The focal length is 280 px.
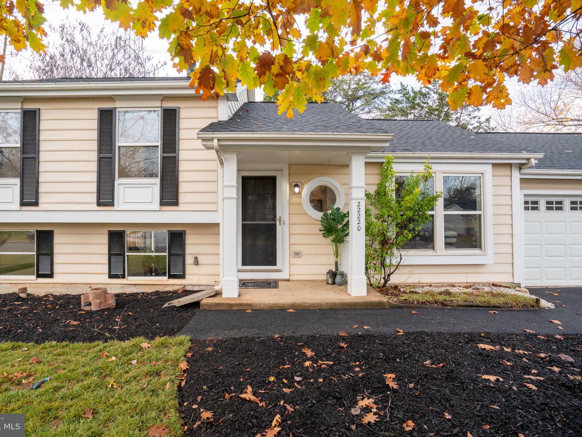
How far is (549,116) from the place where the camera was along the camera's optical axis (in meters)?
13.2

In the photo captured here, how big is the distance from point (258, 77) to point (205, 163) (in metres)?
3.29

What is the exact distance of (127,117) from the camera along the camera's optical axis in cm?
543

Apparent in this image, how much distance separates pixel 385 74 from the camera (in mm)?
3312

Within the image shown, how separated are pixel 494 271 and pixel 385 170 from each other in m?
3.18

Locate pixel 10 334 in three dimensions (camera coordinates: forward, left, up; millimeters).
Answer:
(3429, 3581, -1475)

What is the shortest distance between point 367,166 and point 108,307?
5.37 meters

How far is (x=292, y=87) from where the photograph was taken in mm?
2654

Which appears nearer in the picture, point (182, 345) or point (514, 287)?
point (182, 345)

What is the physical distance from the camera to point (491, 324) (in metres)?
3.91

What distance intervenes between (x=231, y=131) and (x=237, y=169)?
1445 mm

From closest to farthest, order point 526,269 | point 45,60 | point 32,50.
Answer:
point 32,50 < point 526,269 < point 45,60

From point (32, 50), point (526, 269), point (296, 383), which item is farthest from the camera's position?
point (526, 269)

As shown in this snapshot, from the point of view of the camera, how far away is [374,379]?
2.41 m

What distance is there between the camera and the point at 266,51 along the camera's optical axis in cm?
237

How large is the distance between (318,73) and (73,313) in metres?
4.84

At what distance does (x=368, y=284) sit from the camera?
18.3 feet

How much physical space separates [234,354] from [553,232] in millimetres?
7380

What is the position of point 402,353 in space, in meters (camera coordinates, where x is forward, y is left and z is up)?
(2.88, -1.12, -1.37)

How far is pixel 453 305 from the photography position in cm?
461

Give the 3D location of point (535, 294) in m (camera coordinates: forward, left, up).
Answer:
(5.61, -4.71, -1.47)

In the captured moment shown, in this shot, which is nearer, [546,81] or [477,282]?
[546,81]

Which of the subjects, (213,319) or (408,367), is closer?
(408,367)
